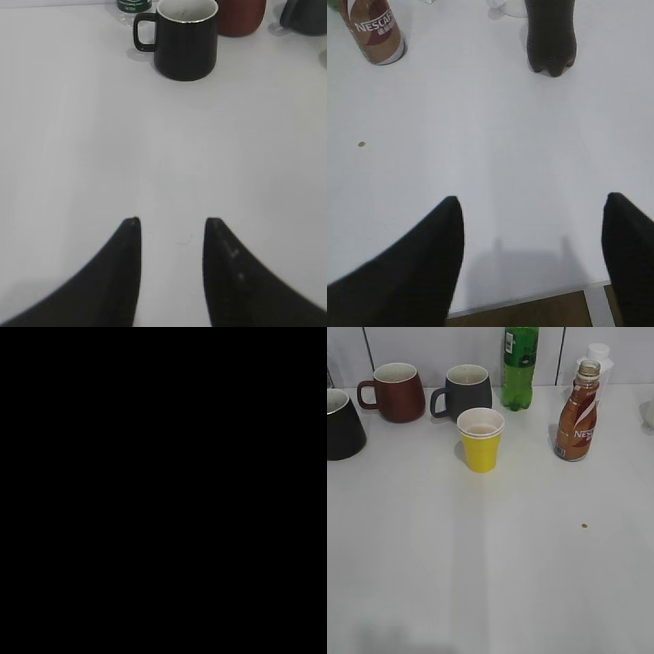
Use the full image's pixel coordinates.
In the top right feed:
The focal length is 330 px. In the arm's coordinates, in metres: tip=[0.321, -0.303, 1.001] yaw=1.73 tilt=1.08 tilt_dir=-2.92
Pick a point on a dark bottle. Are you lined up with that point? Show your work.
Dark bottle: at (549, 35)
Where the gripper would land if lowered vertically: (559, 318)
Error right in the image ≈ 0.010 m (measured parallel to the ground, though from here the point appears left of the landing spot)
Error up in the image ≈ 0.258 m
Image right, in the arm's axes = (cos(yaw), sin(yaw)) = (cos(1.73), sin(1.73)) = (-0.159, 0.987)
Image up, in the arm's axes = (-sin(yaw), cos(yaw)) = (-0.987, -0.159)
Move = error right × image right + error up × image up = 0.010 × (-0.159, 0.987) + 0.258 × (-0.987, -0.159) = (-0.256, -0.031) m
New position = tip + move = (0.321, -0.303) + (-0.256, -0.031) = (0.065, -0.334) m
Distance to move = √((-0.256)² + (-0.031)²) = 0.258 m
Lined up (within 0.02 m)? 0.258 ≥ 0.02, so no
